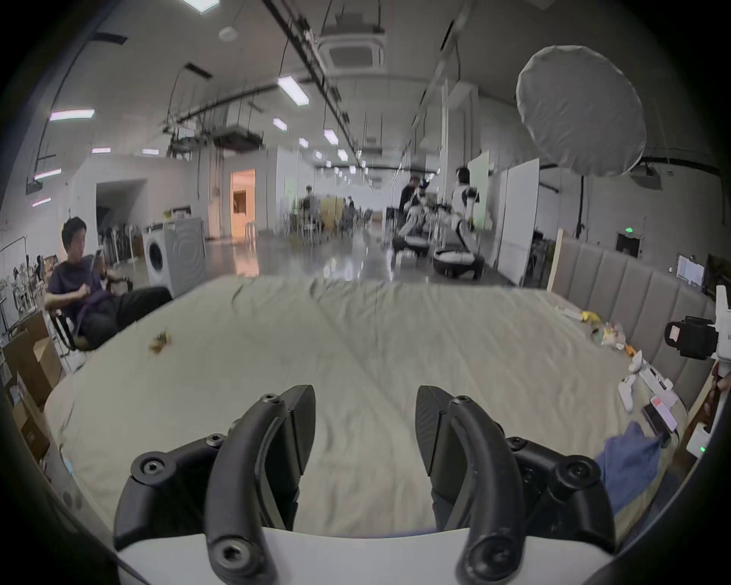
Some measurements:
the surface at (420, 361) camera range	1.6 feet
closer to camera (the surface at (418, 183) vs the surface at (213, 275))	the surface at (213, 275)
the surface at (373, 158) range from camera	21.9 feet
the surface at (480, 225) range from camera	11.1 feet
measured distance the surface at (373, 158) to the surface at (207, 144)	19.0 feet
